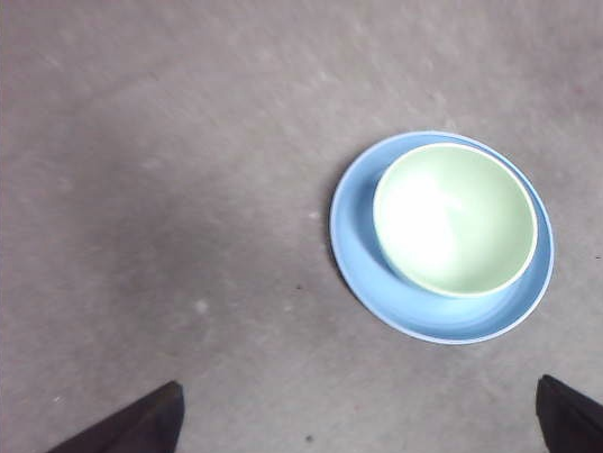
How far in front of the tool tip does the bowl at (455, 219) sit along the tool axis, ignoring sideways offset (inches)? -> Projected onto the approach axis, the distance from the fingertips to the bowl at (455, 219) comes to 14.0 inches.
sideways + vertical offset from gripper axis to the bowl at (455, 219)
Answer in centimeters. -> The in-plane displacement from the gripper axis to the bowl at (455, 219) amounts to 8.6 centimeters right and 5.1 centimeters down.
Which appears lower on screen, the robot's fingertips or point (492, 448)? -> In the photo, point (492, 448) appears lower than the robot's fingertips.
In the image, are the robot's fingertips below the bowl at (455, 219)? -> Yes.
